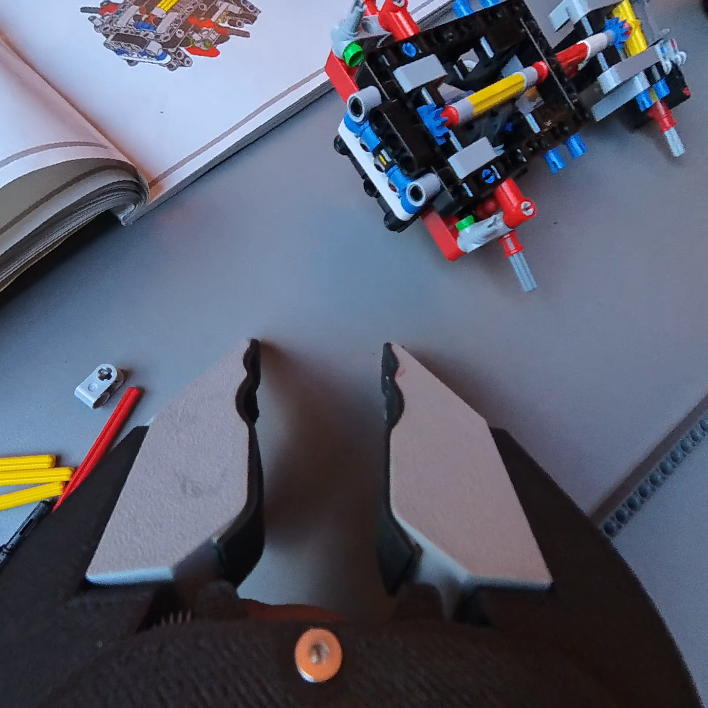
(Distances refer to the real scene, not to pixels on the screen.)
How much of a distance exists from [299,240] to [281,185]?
0.094 ft

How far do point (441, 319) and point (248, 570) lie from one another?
134 mm

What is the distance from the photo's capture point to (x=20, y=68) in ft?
0.471

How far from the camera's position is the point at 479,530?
0.069 metres

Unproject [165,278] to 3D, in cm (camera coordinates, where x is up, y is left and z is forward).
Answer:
(3.0, 7.5, 15.2)

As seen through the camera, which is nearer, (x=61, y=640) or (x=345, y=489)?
(x=61, y=640)

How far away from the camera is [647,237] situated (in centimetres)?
22.8

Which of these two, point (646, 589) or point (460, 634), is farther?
point (646, 589)

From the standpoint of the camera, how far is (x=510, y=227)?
151mm

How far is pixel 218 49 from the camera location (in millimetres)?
190

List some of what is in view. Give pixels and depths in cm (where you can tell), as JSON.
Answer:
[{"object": "grey table", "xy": [259, 278], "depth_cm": 16.3}, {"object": "grey connector", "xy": [98, 384], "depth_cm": 12.6}, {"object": "red axle", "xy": [102, 440]}, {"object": "long grey beam", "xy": [674, 460], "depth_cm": 17.9}, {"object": "open instruction booklet", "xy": [57, 81]}]

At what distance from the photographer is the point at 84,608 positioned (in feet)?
0.172

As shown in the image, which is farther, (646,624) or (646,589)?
(646,589)

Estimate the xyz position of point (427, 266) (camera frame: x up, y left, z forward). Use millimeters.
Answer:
(39, -32, 186)

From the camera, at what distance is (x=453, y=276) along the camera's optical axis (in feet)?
0.617

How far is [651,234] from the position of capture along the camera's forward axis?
0.753 feet

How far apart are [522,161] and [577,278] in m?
0.081

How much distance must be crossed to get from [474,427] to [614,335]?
0.478 feet
